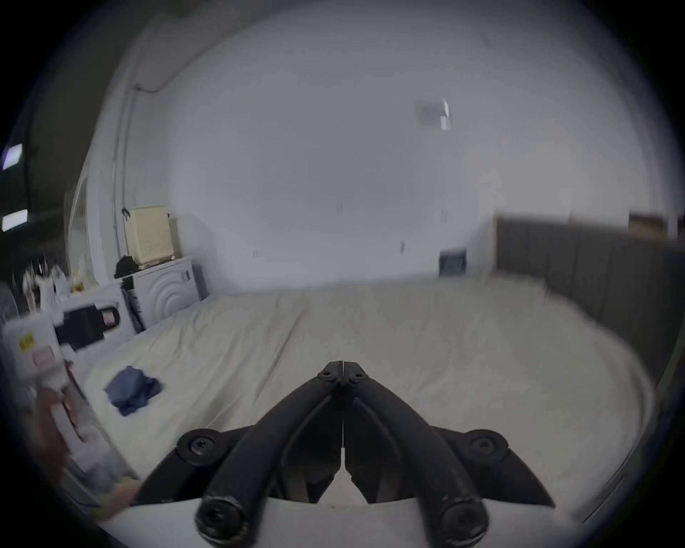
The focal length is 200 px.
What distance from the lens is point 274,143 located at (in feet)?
3.732

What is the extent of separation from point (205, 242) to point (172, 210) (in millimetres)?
604

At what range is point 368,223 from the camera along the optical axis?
1171 millimetres

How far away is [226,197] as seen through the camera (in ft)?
4.259

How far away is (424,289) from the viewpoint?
0.980 metres

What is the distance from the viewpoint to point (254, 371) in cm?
49.5

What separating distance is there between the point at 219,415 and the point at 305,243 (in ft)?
3.521

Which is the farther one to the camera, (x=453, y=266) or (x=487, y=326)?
(x=453, y=266)

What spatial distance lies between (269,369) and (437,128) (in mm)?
1466

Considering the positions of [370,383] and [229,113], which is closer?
[370,383]

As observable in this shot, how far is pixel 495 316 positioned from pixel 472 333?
5.72 inches

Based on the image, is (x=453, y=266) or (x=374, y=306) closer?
(x=374, y=306)

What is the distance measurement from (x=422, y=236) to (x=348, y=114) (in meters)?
0.896

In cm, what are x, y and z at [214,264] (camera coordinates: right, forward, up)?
(-104.7, 145.4, 8.0)

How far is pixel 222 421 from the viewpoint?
0.315 meters

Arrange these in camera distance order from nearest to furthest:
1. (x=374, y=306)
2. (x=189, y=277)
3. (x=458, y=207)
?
1. (x=374, y=306)
2. (x=458, y=207)
3. (x=189, y=277)

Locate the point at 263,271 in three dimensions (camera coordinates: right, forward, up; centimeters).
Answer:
(-55.6, 137.1, 1.9)

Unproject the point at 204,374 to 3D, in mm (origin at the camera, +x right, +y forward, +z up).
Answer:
(-413, 472, -300)

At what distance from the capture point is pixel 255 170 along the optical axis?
120.7 cm

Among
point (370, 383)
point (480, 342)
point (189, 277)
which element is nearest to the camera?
point (370, 383)

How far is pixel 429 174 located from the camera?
3.391 ft

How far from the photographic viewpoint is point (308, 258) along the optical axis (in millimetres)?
1287

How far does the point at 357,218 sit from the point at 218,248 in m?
1.101
